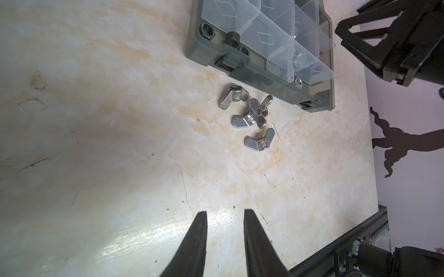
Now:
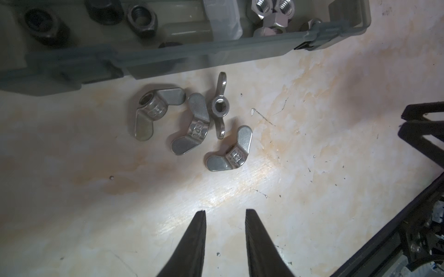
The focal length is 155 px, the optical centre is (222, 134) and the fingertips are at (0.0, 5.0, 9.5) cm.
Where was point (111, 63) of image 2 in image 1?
[244, 63]
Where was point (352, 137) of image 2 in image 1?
[315, 171]
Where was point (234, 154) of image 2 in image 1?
[262, 141]
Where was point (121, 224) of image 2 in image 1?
[191, 151]
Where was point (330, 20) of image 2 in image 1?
[320, 96]
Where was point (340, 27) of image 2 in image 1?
[323, 102]
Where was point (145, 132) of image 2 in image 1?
[226, 105]
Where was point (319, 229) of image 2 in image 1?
[290, 225]
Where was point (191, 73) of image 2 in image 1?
[251, 88]
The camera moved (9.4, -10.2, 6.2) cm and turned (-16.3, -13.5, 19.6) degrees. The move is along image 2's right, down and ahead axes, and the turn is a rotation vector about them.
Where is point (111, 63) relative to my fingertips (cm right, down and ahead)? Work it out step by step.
Match in image 1: (244, 63)
Lens distortion: small
With the camera's turn undone = (244, 63) rotated by (16.3, 13.5, -19.6) degrees = (250, -17)
Disparity in x = 250 - 111 = 139 px
Pixels from centre = 250 - 222 = 28 px
Depth = (focal length * move right - pixels from centre * move ahead) / disparity = (155 * 9.4 - 28 * 6.2) / 139 = (1457 - 173.6) / 139 = 1283.4 / 139 = 9.2 cm
Right of the camera ≈ -6.6 cm
Down from the camera ≈ -4.0 cm
From the fingertips = (right, down, depth) - fingertips = (-6.6, -4.0, 9.2) - (0.0, 5.0, 9.5) = (-6.6, -9.0, -0.3) cm
Between the fingers? no
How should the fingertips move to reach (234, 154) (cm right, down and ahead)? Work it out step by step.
Match in image 1: (262, 141)
Lens distortion: small
With the camera's turn undone = (262, 141) rotated by (16.3, 13.5, -19.6) degrees = (298, 72)
Disparity in y = 72 - 154 = -82 px
Pixels from centre = 72 - 134 = -62 px
Depth = (focal length * move down - pixels from centre * move ahead) / disparity = (155 * (-10.2) - (-62) * 6.2) / (-82) = (-1581 - (-384.4)) / (-82) = -1196.6 / (-82) = 14.6 cm
Right of the camera = (x - centre x) * depth / focal length = (234 - 222) * 14.6 / 155 = 1.1 cm
Down from the camera = (y - centre y) * depth / focal length = (154 - 134) * 14.6 / 155 = 1.9 cm
From the fingertips = (right, down, depth) - fingertips = (1.1, 1.9, 14.6) - (0.0, 5.0, 9.5) = (1.1, -3.1, 5.1) cm
Between the fingers? no
